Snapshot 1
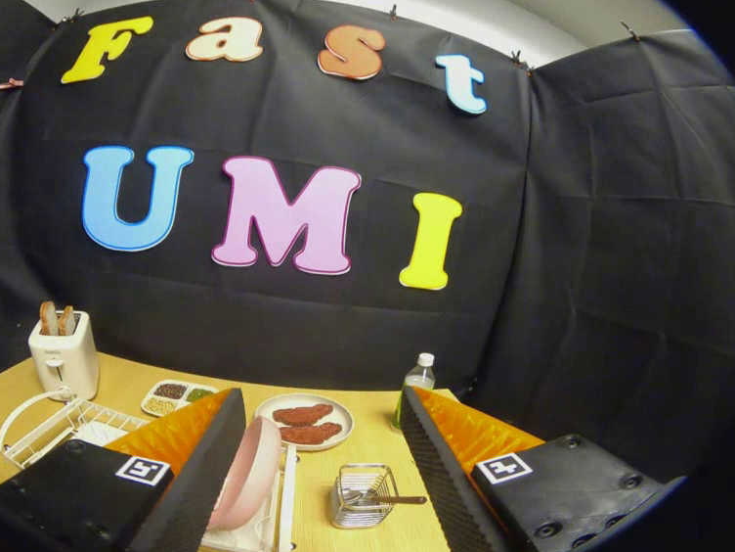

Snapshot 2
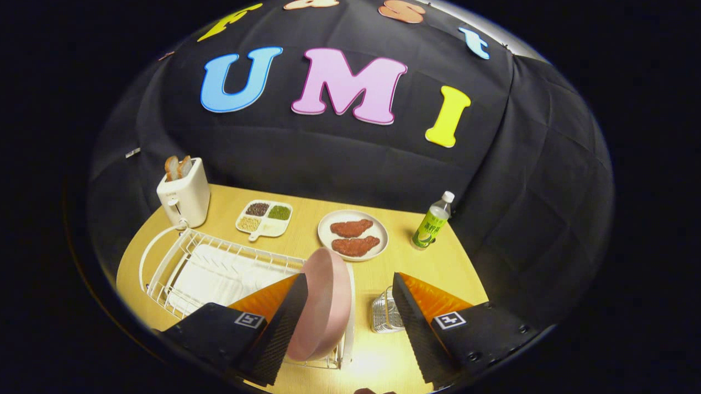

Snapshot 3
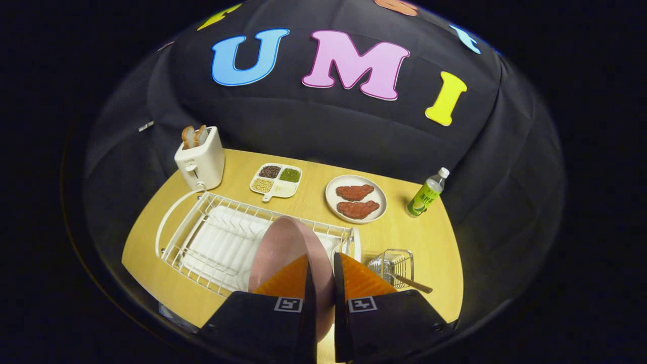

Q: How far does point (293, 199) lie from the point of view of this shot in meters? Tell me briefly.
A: Close to 0.492m.
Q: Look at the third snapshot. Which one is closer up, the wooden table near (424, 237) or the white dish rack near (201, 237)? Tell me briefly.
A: I'd say the white dish rack.
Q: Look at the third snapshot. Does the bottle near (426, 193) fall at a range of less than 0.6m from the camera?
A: Yes
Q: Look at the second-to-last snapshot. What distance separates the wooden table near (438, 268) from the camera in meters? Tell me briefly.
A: It's about 0.441m away.
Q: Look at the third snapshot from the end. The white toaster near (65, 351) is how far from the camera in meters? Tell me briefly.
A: It's 0.377m away.
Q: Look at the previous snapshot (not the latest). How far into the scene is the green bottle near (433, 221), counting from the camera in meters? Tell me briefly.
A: Maybe 0.437m.
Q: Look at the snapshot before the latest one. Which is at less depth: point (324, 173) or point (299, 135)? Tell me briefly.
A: Point (299, 135) is nearer.
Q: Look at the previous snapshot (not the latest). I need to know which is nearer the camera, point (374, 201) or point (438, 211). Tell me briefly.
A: Point (438, 211), it seems.
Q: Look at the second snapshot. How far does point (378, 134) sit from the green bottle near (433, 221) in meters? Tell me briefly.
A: The distance is about 0.382m.
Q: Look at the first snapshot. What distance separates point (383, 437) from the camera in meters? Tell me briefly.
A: Depth: 0.588m.
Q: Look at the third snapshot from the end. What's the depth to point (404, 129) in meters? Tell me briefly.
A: That's 0.799m.
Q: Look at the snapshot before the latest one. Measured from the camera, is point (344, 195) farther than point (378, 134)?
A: Yes
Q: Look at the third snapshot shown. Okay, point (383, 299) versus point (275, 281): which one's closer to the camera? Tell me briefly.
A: That's point (383, 299).
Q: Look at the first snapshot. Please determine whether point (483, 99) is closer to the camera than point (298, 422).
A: No
